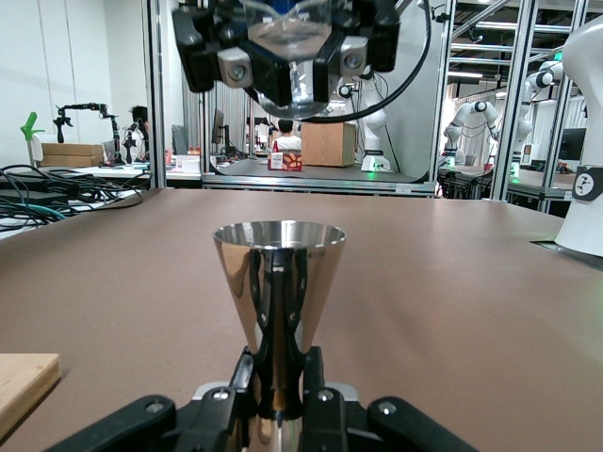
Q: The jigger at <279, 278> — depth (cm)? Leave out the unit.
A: 11.1
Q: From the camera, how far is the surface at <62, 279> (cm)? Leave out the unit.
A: 42.8
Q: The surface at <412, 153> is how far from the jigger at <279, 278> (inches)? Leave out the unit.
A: 90.2
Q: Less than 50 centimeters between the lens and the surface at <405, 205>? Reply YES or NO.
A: NO
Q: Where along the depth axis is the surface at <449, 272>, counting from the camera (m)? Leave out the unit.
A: 0.510
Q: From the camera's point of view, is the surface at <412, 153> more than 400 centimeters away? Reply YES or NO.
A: NO
